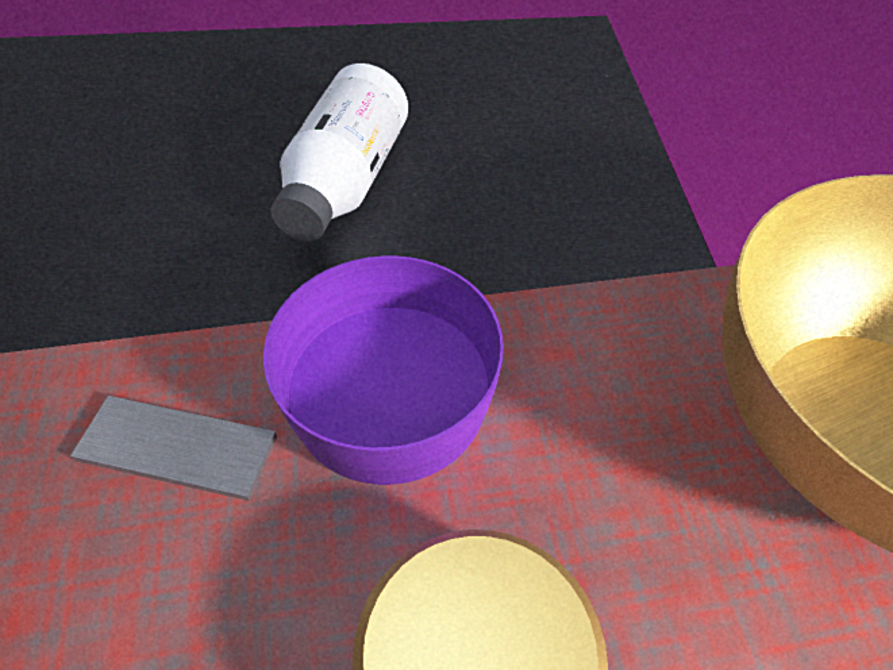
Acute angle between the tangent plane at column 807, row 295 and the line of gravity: 41 degrees
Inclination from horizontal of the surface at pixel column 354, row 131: 34 degrees
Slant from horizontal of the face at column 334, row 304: 83 degrees
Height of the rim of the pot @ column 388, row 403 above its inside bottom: 3.3 centimeters
